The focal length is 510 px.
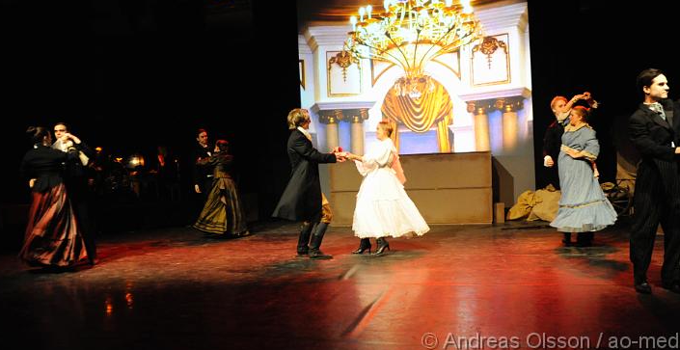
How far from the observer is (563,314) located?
2.80m

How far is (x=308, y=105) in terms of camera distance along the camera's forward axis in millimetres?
9254

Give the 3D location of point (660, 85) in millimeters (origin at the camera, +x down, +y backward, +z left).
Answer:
(-568, -3128, -2026)

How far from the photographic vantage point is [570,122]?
16.7 ft

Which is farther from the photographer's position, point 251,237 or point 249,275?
point 251,237

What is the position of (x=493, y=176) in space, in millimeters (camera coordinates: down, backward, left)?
(33, -8537, -2618)

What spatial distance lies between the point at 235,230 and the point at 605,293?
5.12m

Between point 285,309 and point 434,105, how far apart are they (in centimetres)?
591

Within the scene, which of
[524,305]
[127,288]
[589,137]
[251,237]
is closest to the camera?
[524,305]

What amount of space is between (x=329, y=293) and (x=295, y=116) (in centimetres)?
211

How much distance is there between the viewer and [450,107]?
27.4 feet

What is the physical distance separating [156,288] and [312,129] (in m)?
5.42

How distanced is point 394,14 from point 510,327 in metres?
6.71

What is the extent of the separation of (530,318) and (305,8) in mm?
7794

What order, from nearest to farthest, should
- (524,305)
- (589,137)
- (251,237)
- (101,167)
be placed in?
(524,305)
(589,137)
(251,237)
(101,167)

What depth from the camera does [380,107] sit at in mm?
8685

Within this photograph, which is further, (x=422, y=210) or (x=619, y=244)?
(x=422, y=210)

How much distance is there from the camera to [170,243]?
6945mm

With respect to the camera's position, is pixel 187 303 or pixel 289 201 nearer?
pixel 187 303

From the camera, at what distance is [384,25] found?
8364mm

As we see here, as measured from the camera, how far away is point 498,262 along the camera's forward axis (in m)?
4.51

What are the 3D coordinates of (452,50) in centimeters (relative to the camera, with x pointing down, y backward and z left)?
(-205, -825, -186)

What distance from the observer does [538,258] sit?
4.61 meters
